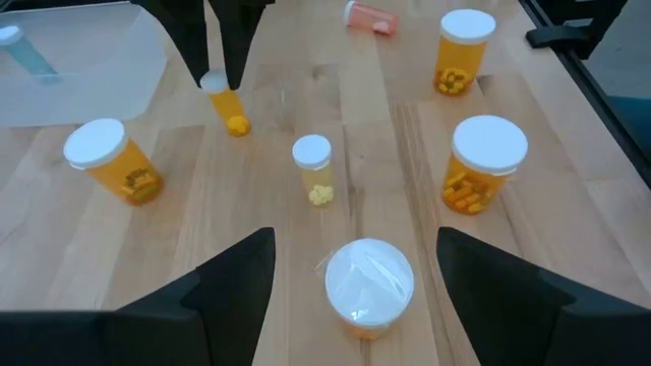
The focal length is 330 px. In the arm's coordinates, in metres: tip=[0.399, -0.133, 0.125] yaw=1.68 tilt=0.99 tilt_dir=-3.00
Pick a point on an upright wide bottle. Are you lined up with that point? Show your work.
Upright wide bottle: pixel (368, 285)
Spot straight below the gripper: (357, 303)
Offset right in the image ~ 0.006 m
Offset up in the image ~ 0.009 m
Image right, in the arm's axes = (cos(yaw), sin(yaw)) = (cos(1.68), sin(1.68)) = (-0.109, 0.994)
Image up, in the arm's axes = (-sin(yaw), cos(yaw)) = (-0.994, -0.109)
Move = offset right * image right + offset up * image up = 0.006 * (-0.109, 0.994) + 0.009 * (-0.994, -0.109) = (-0.010, 0.005) m
New position = tip + move = (0.399, -0.133) + (-0.010, 0.005) = (0.389, -0.128) m
Length of the move = sqrt((-0.010)**2 + 0.005**2) = 0.011 m
Lined up (within 0.02 m)? 0.011 < 0.02, so yes
